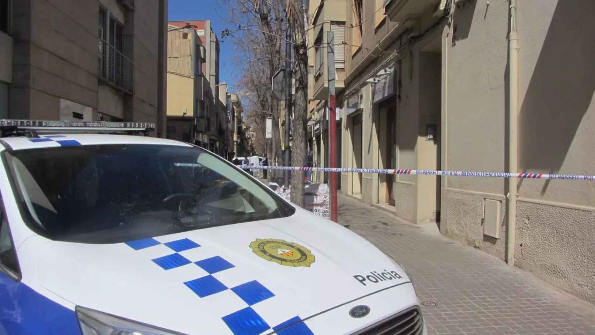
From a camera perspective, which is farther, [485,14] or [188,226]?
[485,14]

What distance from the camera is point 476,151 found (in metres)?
6.91

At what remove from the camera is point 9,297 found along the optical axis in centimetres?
190

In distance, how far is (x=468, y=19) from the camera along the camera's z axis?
7.22m

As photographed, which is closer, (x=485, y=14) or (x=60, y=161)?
(x=60, y=161)

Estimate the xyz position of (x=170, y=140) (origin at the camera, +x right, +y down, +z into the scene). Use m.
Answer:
(-1.05, -0.22, 3.55)

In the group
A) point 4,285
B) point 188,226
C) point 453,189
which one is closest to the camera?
point 4,285

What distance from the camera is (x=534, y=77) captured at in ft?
18.4

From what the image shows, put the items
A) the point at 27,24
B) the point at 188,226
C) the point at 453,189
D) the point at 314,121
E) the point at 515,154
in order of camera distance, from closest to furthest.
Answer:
1. the point at 188,226
2. the point at 515,154
3. the point at 453,189
4. the point at 27,24
5. the point at 314,121

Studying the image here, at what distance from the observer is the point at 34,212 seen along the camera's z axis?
223 centimetres

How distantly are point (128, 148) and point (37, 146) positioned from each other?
1.78 ft

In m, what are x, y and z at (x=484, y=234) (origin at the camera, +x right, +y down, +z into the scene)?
(2.86, 1.02, 6.60)

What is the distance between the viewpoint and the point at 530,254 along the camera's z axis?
5559mm

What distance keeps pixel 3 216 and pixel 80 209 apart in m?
0.36

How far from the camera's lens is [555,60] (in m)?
5.21

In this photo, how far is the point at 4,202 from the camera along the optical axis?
2215 mm

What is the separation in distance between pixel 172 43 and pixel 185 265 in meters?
31.3

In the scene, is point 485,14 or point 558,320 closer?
point 558,320

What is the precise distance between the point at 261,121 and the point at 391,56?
21.9 metres

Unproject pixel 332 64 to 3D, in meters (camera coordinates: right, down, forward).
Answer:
(0.53, -1.56, 6.54)

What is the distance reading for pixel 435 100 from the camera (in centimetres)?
923

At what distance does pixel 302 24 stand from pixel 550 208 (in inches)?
228

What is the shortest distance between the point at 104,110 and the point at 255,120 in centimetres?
2235
